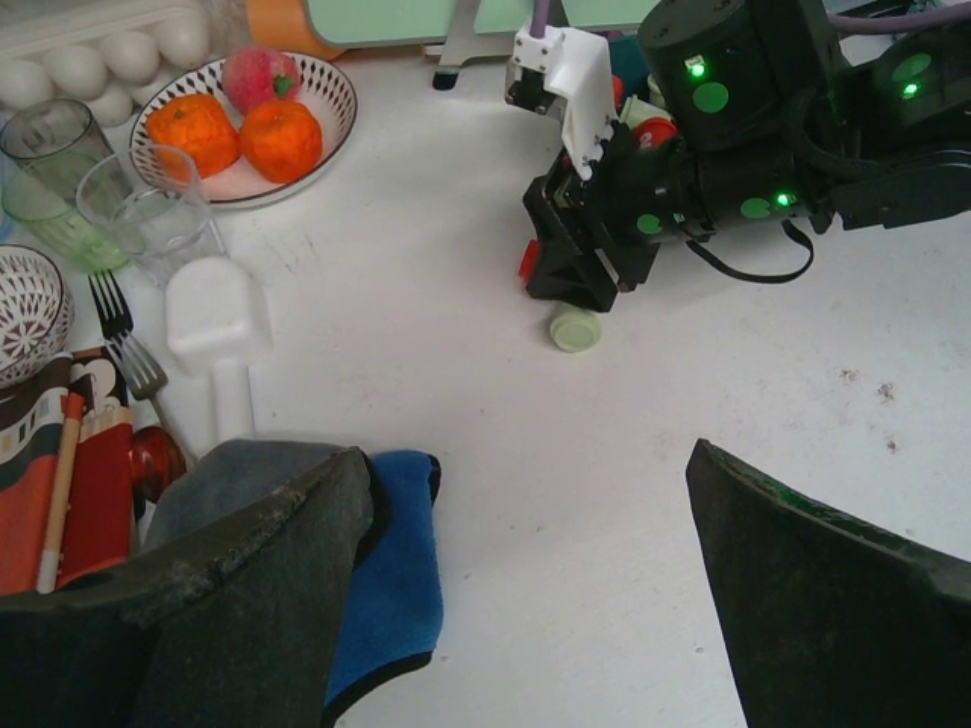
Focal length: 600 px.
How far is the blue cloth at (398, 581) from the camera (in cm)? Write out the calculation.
True span ≈ 13.6 cm
Edge pixels: (378, 687), (424, 454)
Apparent span = √((424 − 378)² + (687 − 454)²) = 237 px
Depth = focal length × true span ÷ apparent span = 600 × 13.6 ÷ 237 = 34.4 cm
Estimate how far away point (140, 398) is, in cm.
43.8
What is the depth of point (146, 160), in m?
0.464
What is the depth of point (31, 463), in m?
0.387
